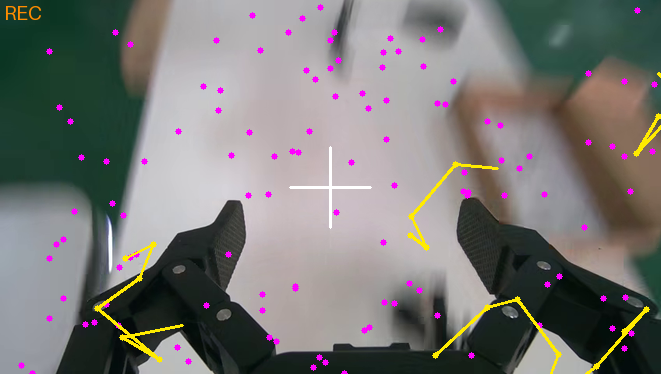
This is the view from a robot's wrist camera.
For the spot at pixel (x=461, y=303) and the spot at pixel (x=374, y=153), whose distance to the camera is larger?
the spot at pixel (x=374, y=153)
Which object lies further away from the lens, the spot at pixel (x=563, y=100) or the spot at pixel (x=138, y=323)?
the spot at pixel (x=563, y=100)
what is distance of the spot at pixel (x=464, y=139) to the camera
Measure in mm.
449 mm
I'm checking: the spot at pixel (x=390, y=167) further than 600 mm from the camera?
no
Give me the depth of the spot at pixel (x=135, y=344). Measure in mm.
91 mm
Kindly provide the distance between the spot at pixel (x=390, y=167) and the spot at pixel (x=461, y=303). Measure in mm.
167 mm
